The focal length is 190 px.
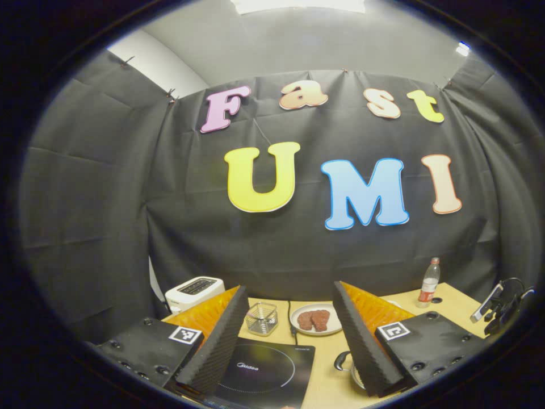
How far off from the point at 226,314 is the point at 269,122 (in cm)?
91.4

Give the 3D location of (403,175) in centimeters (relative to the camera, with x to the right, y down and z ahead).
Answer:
(57.1, -14.7, 63.5)

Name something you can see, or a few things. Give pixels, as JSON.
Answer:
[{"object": "cooktop", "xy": [261, 369]}, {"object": "pot handle", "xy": [342, 361]}]

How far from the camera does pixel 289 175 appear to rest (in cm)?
74.9

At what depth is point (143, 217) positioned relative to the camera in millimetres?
817

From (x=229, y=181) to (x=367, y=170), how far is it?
611 millimetres

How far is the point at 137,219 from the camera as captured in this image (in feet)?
2.52

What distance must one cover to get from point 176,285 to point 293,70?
9.332 feet

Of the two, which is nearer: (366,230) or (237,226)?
(366,230)

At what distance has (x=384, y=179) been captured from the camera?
0.66 m

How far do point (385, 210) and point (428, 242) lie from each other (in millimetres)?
292

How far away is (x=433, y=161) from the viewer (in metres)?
0.59

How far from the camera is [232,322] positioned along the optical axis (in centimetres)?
9.3

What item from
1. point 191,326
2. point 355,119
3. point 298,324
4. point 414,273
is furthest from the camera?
point 355,119

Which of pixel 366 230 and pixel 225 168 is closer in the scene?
pixel 366 230

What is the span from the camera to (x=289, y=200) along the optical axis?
29.13 inches

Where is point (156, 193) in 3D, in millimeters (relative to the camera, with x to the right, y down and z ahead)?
(-647, -68, 863)

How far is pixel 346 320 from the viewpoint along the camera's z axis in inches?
3.52
